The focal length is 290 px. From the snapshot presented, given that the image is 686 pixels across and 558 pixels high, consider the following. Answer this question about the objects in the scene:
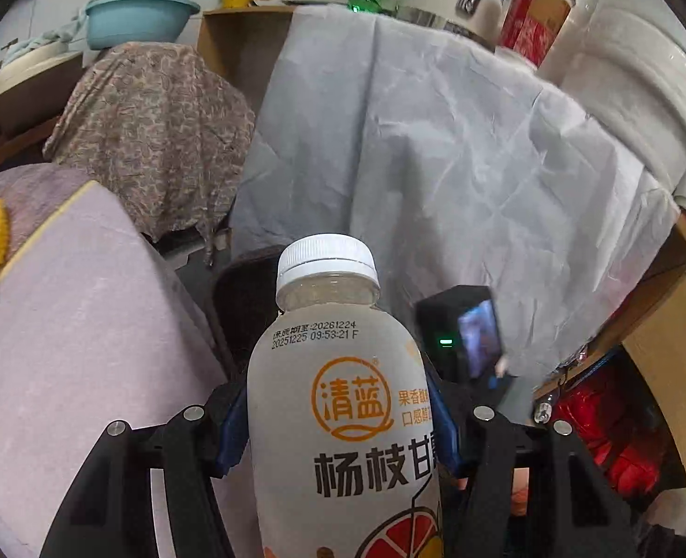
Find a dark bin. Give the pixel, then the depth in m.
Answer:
(245, 297), 0.442 m

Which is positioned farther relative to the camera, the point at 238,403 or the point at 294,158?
the point at 294,158

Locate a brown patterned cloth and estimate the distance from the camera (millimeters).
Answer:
(152, 124), 494 millimeters

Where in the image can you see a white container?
[642,91]

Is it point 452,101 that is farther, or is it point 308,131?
point 308,131

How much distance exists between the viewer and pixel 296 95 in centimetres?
45.0

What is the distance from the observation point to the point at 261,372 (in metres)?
0.076

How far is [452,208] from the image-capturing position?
334mm

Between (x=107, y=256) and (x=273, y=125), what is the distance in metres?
0.464

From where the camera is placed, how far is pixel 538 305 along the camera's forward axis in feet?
0.960

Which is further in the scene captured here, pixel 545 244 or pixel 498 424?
pixel 545 244

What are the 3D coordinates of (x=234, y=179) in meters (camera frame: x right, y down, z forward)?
(-0.341, -0.314, 0.820)

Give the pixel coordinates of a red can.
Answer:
(532, 17)

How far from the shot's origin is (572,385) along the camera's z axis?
336 millimetres

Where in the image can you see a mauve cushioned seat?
[87,335]

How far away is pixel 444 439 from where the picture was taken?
70mm

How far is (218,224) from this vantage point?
889 mm

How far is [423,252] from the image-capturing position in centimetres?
37.9

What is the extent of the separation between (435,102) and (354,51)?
17.9cm

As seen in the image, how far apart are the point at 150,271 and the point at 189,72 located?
2.098 feet

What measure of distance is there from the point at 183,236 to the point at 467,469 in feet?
3.374

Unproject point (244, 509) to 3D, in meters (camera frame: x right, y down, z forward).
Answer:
(-0.047, 0.109, 0.098)

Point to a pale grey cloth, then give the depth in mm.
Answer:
(432, 148), 330 mm
